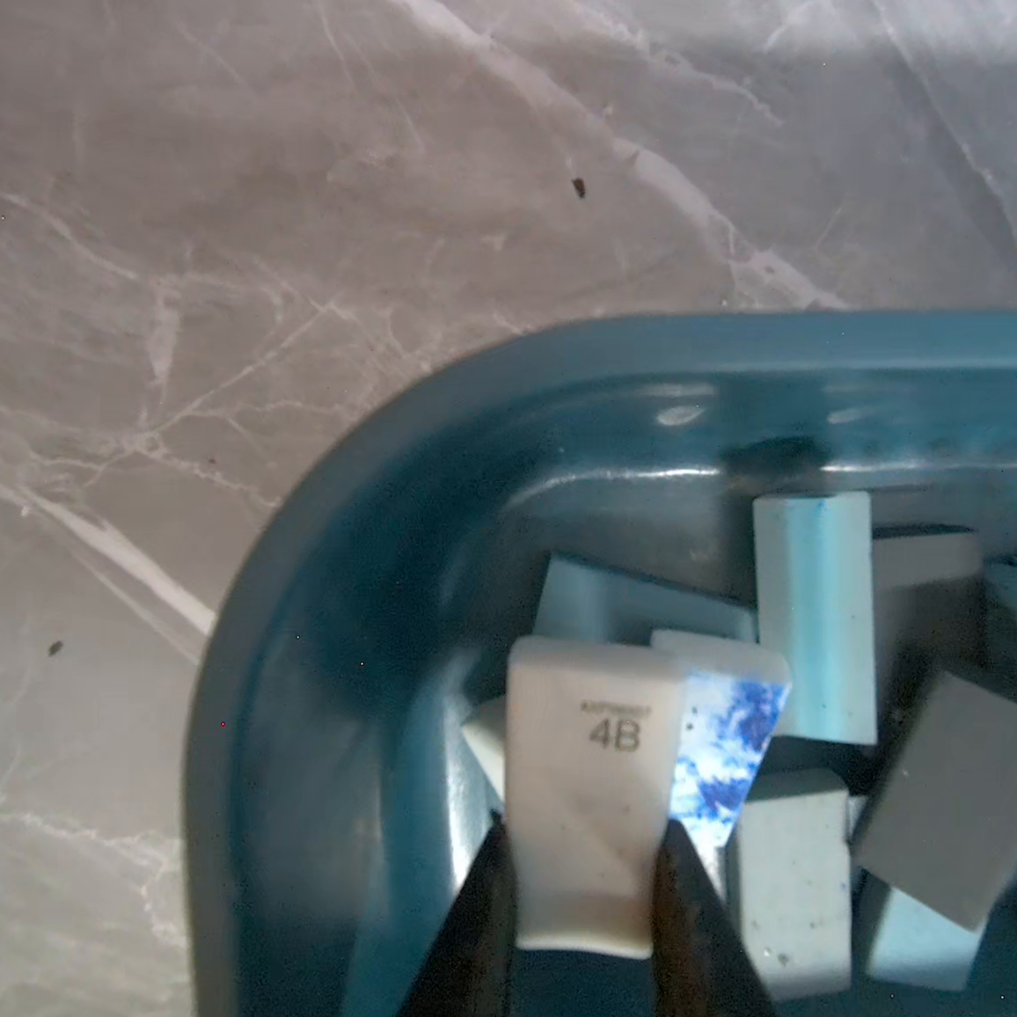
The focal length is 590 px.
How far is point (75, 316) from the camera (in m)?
0.116
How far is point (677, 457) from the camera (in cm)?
11.9
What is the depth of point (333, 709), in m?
0.082
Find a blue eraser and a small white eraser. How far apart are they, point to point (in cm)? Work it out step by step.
Blue eraser: pixel (809, 533), depth ≈ 11.0 cm
Small white eraser: pixel (592, 698), depth ≈ 8.0 cm
Difference in the image plane ≈ 4.5 cm
Depth difference = 11.0 - 8.0 = 3.0 cm
Total distance = sqrt(difference in the image plane^2 + depth difference^2) = sqrt(4.5^2 + 3.0^2) = 5.4 cm
